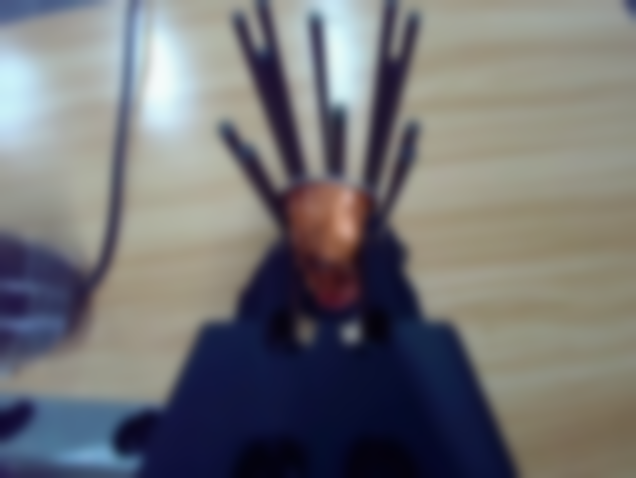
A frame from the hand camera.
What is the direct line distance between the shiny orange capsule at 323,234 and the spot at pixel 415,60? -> 30.6 cm
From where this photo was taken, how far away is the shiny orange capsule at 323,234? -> 10.4 cm
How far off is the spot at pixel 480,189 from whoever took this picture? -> 27.7 cm
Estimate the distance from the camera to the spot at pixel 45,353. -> 22.3 cm
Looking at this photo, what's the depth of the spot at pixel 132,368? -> 24.2 cm
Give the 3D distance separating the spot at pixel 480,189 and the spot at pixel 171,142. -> 30.4 cm
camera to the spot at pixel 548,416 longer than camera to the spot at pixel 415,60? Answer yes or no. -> no
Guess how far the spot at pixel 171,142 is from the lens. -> 29.3 cm
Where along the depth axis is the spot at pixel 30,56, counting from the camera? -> 32.4 cm
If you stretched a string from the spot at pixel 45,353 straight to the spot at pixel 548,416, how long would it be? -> 39.8 cm
